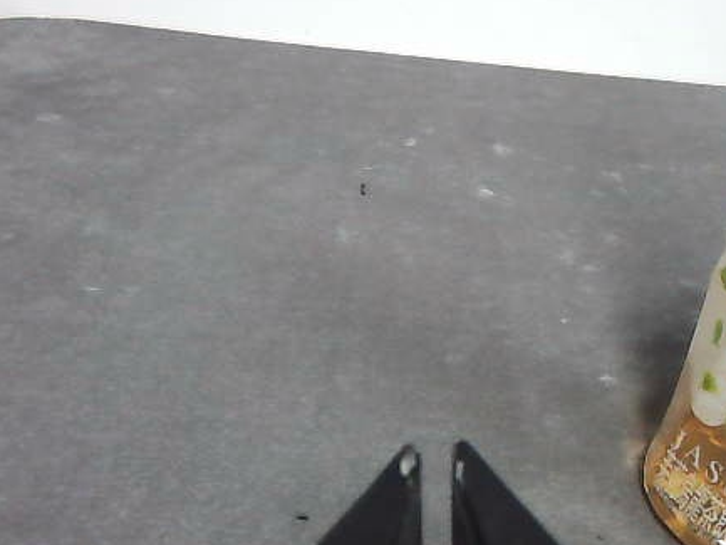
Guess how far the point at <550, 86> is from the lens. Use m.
0.662 metres

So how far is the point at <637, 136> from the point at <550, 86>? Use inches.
4.6 inches

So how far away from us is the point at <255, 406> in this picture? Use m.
0.307 metres

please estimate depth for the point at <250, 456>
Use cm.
28.5 centimetres

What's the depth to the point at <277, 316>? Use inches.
14.1 inches

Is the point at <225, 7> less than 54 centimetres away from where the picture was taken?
No

